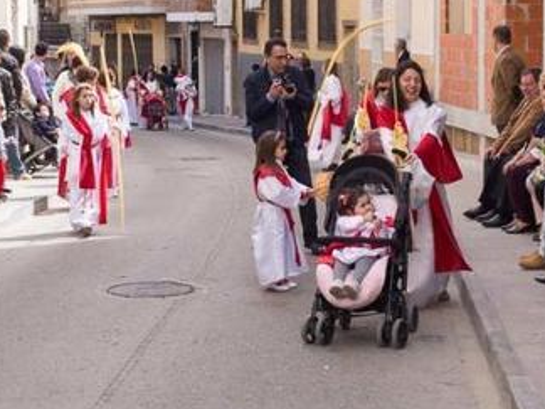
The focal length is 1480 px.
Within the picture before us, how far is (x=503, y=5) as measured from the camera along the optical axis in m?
19.7

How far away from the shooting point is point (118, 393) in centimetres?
786

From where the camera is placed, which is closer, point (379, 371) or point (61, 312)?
point (379, 371)

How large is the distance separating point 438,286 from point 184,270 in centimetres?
269

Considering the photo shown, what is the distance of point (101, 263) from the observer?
41.6 ft

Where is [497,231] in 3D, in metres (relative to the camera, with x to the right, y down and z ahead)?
(2.11, 0.25, 13.86)

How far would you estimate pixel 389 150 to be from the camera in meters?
9.80

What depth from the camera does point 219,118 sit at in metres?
42.4

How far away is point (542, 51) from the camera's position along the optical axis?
1934 cm

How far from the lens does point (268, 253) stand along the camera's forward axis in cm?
1095

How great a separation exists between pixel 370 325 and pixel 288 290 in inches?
57.6

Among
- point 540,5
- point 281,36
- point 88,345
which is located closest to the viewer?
point 88,345

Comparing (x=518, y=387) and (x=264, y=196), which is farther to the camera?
(x=264, y=196)

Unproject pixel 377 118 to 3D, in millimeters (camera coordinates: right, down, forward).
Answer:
(738, -602, 10359)

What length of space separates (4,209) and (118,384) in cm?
836

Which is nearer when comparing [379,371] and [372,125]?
[379,371]

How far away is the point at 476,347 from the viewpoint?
9.13 m

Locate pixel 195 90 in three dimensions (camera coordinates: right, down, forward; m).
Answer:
(-2.33, -3.49, 45.20)

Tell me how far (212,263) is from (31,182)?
24.9ft

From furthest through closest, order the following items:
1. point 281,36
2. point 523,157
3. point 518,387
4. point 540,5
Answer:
point 281,36 → point 540,5 → point 523,157 → point 518,387

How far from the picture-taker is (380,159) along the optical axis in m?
9.48

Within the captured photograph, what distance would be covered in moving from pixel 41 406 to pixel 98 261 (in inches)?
206

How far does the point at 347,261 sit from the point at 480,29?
1241cm
